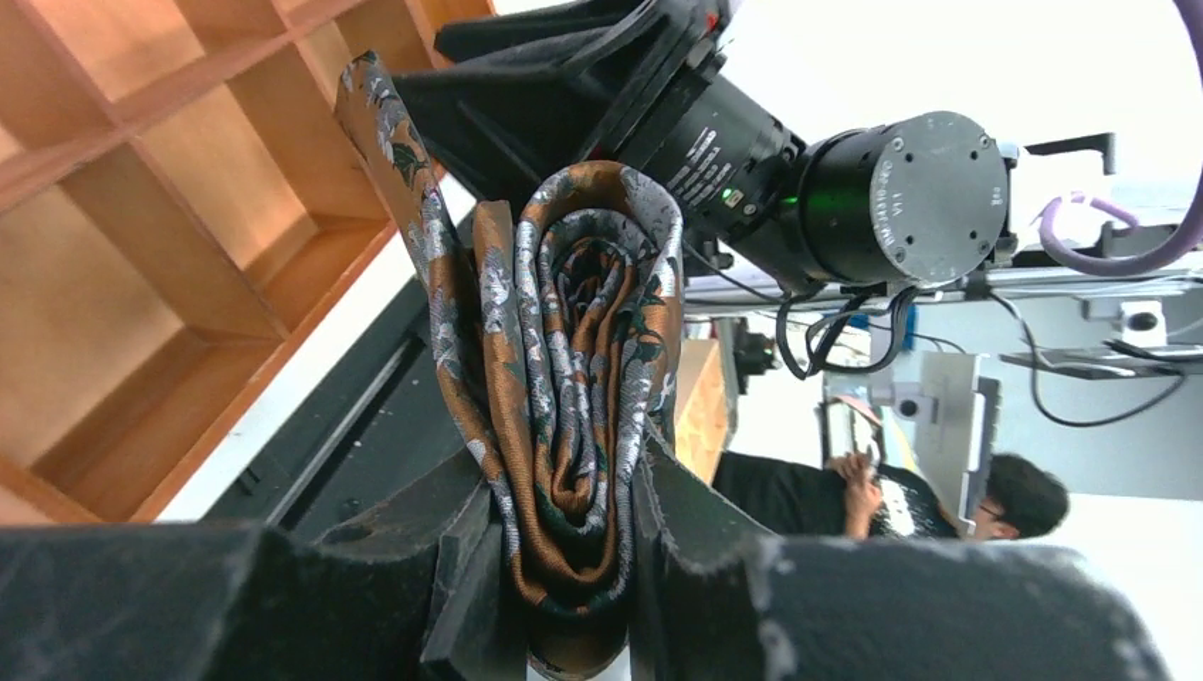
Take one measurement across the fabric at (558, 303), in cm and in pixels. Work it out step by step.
Physical size ≈ 5.3 cm
Edge pixels: (433, 352), (679, 258)
Size in pixels = √((679 - 433)² + (352 - 258)²) = 263 px
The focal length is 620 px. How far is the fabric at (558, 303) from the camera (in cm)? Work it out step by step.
Distance = focal length × physical size / size in pixels = 620 × 5.3 / 263 = 12.5 cm
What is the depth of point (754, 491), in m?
1.73
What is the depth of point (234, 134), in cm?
26.4
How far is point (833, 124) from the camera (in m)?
0.69
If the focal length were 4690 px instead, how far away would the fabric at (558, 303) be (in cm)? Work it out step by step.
Distance = focal length × physical size / size in pixels = 4690 × 5.3 / 263 = 94.5 cm
